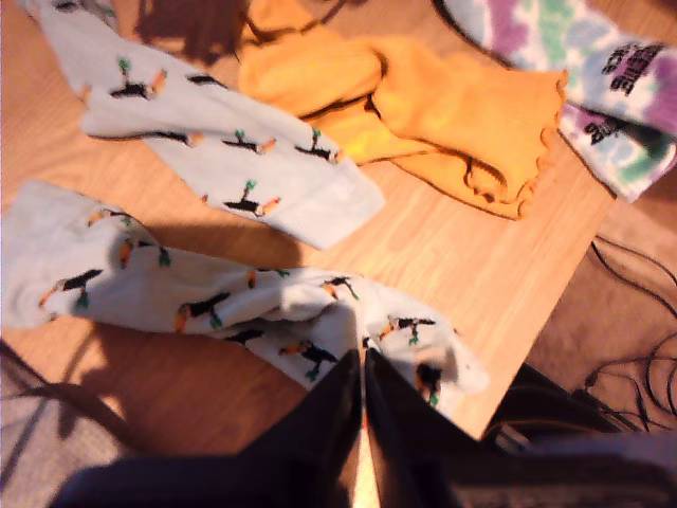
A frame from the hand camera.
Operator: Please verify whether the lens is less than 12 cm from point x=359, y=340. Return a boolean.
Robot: False
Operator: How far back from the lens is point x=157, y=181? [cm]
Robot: 28
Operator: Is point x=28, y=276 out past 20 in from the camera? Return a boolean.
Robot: False
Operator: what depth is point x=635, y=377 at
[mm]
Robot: 1088
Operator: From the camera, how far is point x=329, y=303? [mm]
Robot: 242
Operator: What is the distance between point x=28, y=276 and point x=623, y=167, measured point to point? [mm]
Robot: 352
